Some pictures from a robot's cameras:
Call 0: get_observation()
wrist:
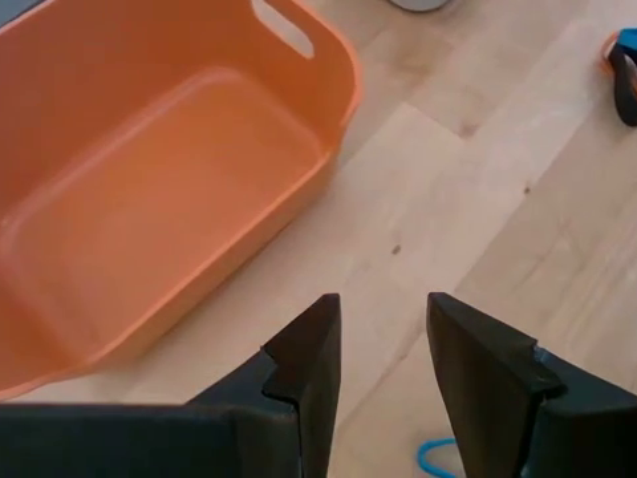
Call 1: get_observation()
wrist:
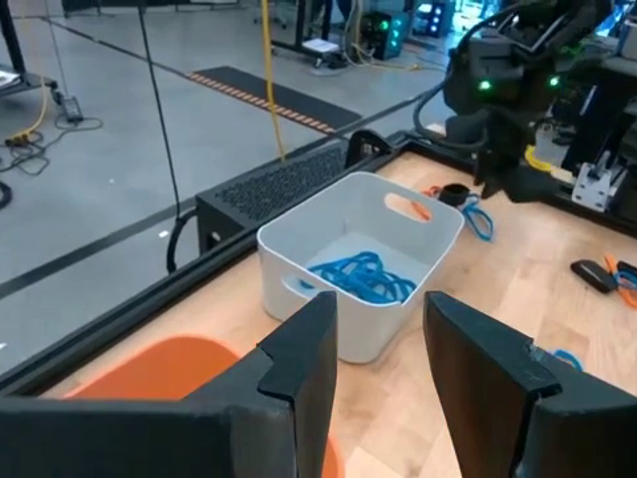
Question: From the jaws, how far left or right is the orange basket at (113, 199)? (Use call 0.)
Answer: 14.2 cm left.

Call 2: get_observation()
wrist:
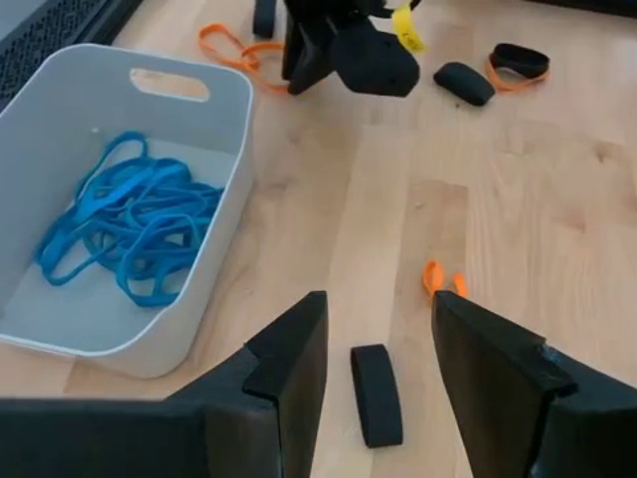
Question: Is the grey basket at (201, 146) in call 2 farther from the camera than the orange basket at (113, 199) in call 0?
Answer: Yep.

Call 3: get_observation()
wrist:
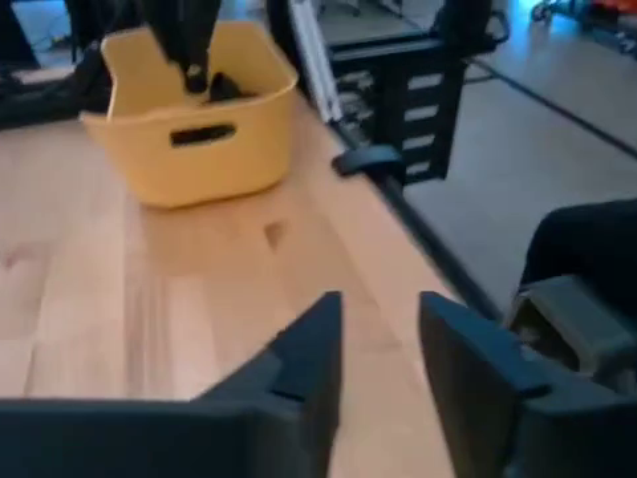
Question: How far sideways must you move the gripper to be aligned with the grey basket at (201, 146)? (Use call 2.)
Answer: 12.3 cm left.

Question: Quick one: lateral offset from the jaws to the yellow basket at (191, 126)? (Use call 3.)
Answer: 10.7 cm left.

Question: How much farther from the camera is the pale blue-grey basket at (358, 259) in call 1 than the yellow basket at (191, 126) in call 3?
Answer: 20.6 cm.

